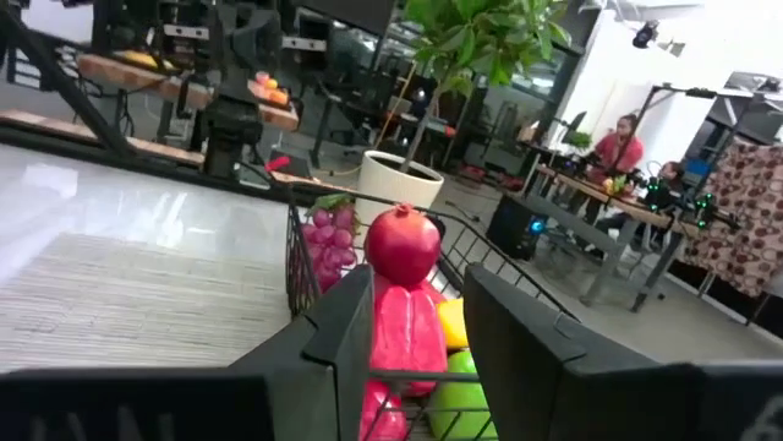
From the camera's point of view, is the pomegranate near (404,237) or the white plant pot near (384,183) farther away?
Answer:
Of the white plant pot near (384,183) and the pomegranate near (404,237), the more remote from the camera is the white plant pot.
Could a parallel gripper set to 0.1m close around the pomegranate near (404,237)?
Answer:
yes
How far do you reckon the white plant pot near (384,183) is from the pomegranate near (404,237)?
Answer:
The Euclidean distance from the white plant pot near (384,183) to the pomegranate near (404,237) measures 19.3cm.
